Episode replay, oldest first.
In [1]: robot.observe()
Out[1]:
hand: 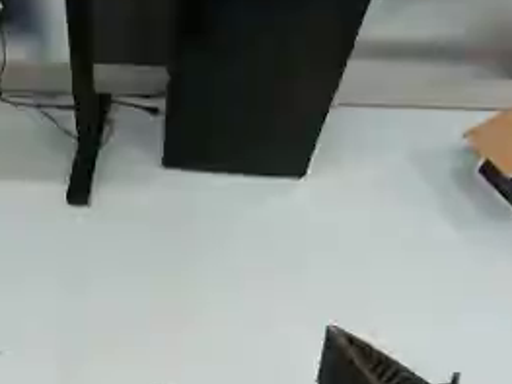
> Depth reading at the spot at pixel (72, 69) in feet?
Somewhere near 4.0 feet.
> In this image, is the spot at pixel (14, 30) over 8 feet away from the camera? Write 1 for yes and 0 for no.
0
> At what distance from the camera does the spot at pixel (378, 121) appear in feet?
Roughly 6.1 feet from the viewpoint.
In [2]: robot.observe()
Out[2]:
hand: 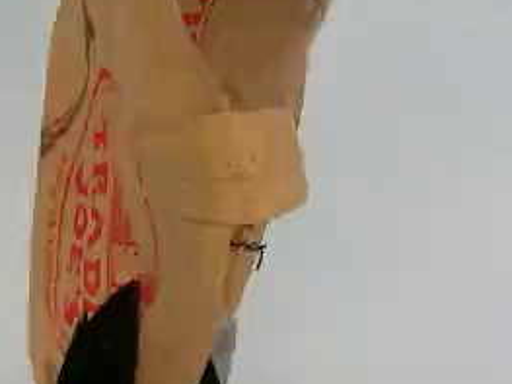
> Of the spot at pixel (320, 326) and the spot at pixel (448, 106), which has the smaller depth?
Should be the spot at pixel (320, 326).
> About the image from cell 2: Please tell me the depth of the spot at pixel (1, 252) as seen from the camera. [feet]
Estimated at 2.3 feet.
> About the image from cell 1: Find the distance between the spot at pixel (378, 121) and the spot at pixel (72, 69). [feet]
Just about 3.7 feet.
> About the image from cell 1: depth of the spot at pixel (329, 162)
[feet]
Depth: 5.4 feet.
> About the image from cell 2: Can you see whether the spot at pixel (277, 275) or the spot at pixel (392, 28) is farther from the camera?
The spot at pixel (392, 28) is further away.
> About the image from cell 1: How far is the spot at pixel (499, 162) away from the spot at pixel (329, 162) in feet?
My estimate is 1.4 feet.
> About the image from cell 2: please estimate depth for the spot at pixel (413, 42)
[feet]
It's about 3.1 feet away.
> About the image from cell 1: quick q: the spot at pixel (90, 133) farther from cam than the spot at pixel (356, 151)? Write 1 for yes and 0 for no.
0
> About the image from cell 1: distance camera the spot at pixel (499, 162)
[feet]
I'd estimate 4.8 feet.
